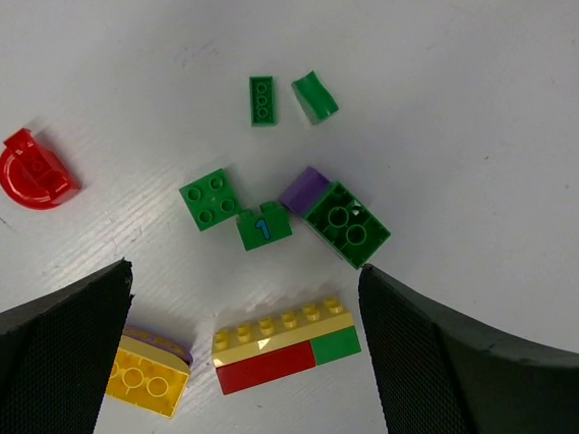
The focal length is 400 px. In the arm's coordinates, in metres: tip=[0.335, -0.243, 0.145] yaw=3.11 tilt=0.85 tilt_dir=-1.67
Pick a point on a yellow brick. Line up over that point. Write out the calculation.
Yellow brick: at (150, 377)
Going straight down, the gripper lands at: (239, 244)
Gap right in the picture ≈ -0.054 m
Gap up in the picture ≈ -0.082 m
Picture right, in the arm's axes = (cos(yaw), sin(yaw)) = (cos(3.11), sin(3.11)) = (-1.000, 0.032)
Picture up, in the arm's axes = (-sin(yaw), cos(yaw)) = (-0.032, -1.000)
Move = gap right × picture right + gap up × picture up = -0.054 × (-1.000, 0.032) + (-0.082) × (-0.032, -1.000) = (0.057, 0.080) m
New position = tip + move = (0.335, -0.243) + (0.057, 0.080) = (0.392, -0.163) m
Length of the move = √(0.057² + 0.080²) = 0.098 m
Lined up to begin with (within 0.02 m)? 0.098 ≥ 0.02, so no
